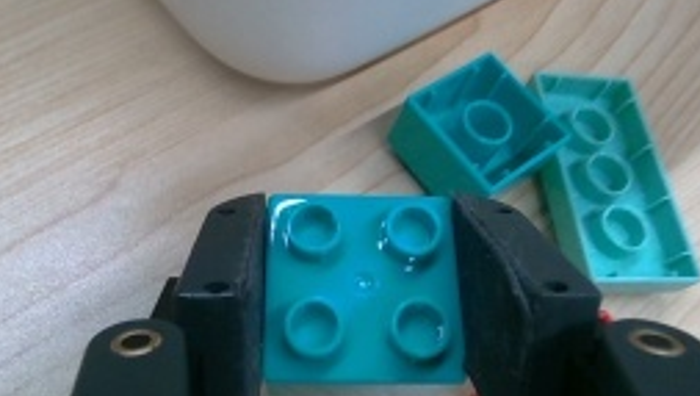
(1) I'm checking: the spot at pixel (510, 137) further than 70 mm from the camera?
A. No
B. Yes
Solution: B.
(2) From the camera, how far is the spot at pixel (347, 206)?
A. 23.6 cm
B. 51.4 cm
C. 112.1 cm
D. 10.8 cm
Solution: D.
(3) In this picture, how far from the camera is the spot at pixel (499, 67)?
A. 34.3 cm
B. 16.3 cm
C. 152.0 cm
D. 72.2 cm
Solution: B.
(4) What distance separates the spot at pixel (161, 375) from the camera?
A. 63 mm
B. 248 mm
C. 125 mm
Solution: A.
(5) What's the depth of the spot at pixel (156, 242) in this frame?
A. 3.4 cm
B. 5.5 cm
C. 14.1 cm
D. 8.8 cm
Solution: C.
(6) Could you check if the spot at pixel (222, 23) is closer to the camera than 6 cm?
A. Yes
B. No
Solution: B.
